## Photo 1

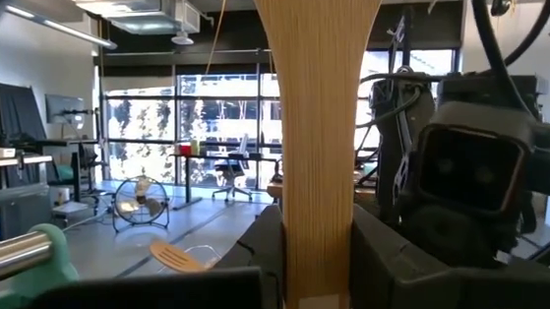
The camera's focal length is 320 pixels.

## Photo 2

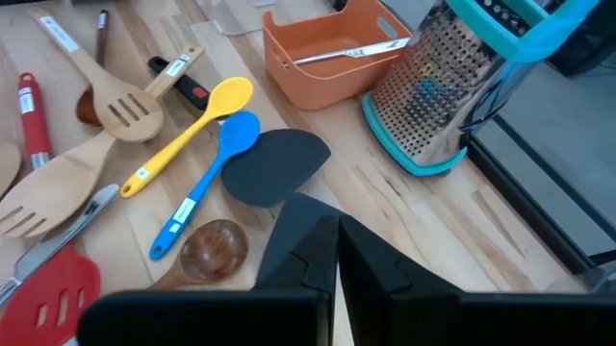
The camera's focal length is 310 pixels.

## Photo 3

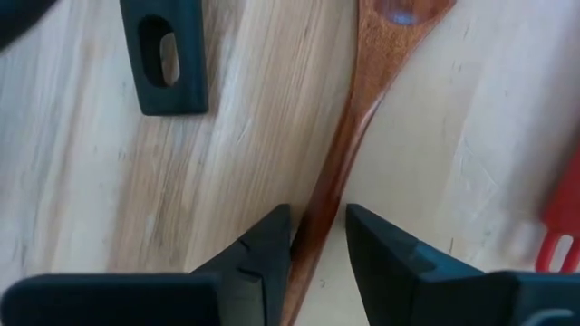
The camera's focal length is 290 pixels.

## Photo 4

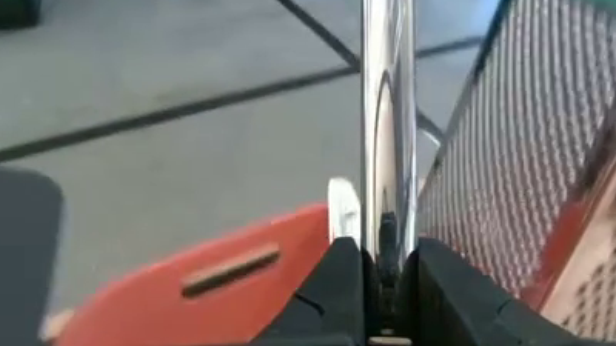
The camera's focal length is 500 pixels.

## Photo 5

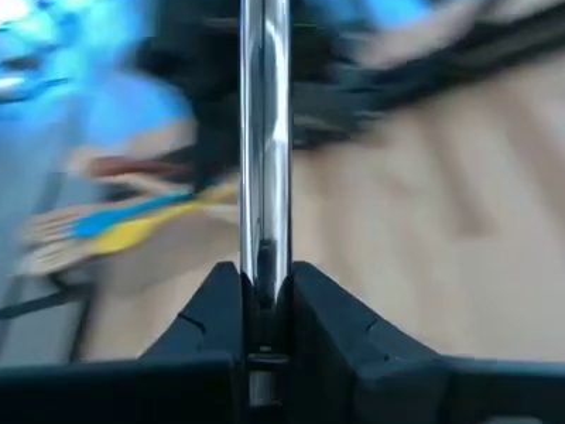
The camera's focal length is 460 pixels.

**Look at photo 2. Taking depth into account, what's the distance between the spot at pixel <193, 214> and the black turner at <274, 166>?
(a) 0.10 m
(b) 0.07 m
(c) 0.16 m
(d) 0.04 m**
(a) 0.10 m

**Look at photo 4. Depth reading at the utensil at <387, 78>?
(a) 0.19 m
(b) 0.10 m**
(b) 0.10 m

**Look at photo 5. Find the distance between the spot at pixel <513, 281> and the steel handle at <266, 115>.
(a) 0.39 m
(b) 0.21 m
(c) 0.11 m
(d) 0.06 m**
(a) 0.39 m

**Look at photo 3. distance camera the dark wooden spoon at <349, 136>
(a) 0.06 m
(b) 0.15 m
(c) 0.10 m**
(c) 0.10 m

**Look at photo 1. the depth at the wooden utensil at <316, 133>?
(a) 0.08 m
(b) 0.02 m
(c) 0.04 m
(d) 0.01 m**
(a) 0.08 m

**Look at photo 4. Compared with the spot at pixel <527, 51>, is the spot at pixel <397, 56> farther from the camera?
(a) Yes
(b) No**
(b) No

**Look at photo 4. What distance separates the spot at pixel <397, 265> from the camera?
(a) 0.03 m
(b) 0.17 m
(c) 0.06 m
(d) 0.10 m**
(d) 0.10 m

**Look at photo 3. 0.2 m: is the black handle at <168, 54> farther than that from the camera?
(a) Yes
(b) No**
(b) No

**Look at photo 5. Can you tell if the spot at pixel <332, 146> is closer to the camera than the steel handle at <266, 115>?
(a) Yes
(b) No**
(b) No

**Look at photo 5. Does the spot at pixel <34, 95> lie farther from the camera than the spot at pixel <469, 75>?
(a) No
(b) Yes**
(b) Yes

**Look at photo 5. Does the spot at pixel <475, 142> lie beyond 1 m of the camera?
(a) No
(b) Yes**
(a) No

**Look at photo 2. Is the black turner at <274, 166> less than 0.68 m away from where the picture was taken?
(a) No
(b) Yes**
(b) Yes

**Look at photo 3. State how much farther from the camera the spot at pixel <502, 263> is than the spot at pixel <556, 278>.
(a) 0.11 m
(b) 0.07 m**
(b) 0.07 m

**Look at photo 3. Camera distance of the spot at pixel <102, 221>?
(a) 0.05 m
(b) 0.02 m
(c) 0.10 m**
(c) 0.10 m

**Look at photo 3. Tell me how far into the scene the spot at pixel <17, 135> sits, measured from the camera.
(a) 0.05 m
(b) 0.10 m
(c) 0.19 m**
(b) 0.10 m

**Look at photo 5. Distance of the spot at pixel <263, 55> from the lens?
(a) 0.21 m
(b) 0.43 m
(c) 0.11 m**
(c) 0.11 m

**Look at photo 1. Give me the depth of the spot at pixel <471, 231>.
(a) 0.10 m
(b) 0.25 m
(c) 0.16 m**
(c) 0.16 m

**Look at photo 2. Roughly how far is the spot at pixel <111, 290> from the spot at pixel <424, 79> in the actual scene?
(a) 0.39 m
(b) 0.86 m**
(a) 0.39 m

